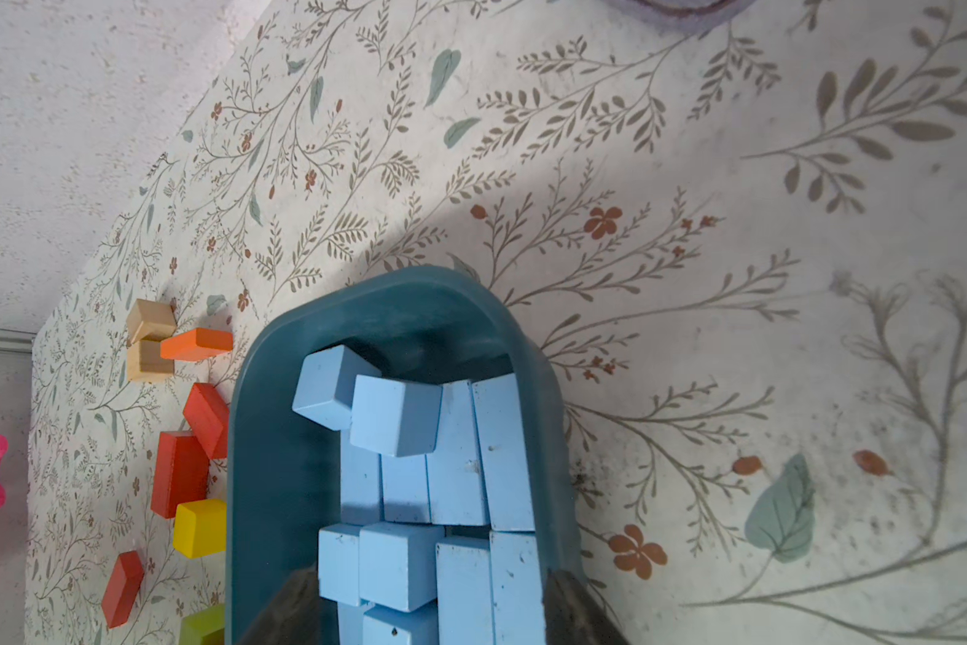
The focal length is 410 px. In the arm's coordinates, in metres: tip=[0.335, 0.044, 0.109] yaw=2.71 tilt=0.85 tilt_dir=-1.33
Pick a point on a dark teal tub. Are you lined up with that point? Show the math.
Dark teal tub: pixel (282, 384)
Where the gripper would land if lowered straight down: (568, 524)
Error right in the image ≈ -0.136 m
Error up in the image ≈ 0.058 m
Image right, in the arm's axes = (cos(yaw), sin(yaw)) = (cos(2.71), sin(2.71)) = (-0.908, 0.418)
Image up, in the arm's axes = (-sin(yaw), cos(yaw)) = (-0.418, -0.908)
Move = error right × image right + error up × image up = -0.136 × (-0.908, 0.418) + 0.058 × (-0.418, -0.908) = (0.099, -0.110) m
Target = tip + move = (0.335, 0.044) + (0.099, -0.110) = (0.434, -0.066) m
Length of the move = √(0.099² + (-0.110)²) = 0.148 m
Lined up (within 0.02 m)? 0.148 ≥ 0.02, so no
